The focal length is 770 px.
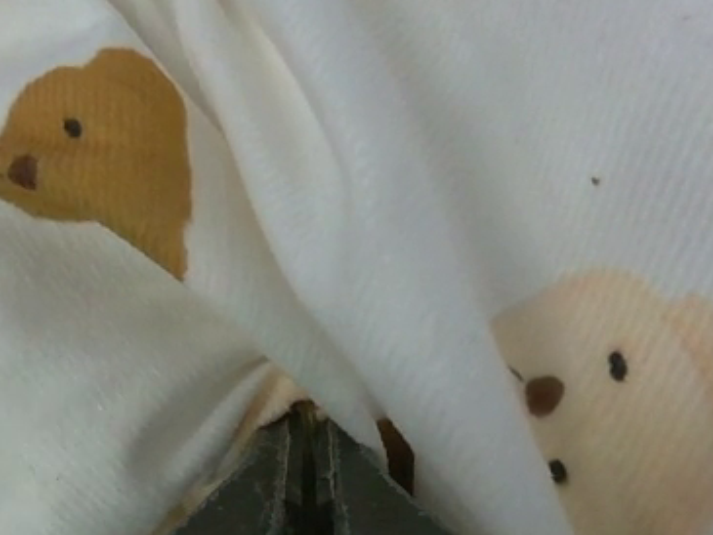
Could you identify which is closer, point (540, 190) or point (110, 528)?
point (110, 528)

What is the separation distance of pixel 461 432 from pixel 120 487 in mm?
51

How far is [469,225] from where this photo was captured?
12.4cm

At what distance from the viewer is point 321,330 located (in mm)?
121

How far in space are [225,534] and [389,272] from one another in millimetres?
49

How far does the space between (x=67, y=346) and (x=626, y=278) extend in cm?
8.4

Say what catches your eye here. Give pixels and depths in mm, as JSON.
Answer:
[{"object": "cushion", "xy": [90, 344], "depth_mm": 111}]

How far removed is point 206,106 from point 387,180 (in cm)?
3.4

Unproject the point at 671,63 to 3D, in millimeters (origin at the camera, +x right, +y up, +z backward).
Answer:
(46, 30, -116)

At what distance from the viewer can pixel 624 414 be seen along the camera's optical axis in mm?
114

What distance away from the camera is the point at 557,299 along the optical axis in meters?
0.121

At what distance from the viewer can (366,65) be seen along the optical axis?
125 millimetres

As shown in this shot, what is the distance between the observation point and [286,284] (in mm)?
122

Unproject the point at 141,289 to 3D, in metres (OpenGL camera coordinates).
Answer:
(-0.033, -0.004, -0.116)

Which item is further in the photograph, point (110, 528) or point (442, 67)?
point (442, 67)

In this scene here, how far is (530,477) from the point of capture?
112 millimetres

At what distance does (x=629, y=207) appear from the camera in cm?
11.8
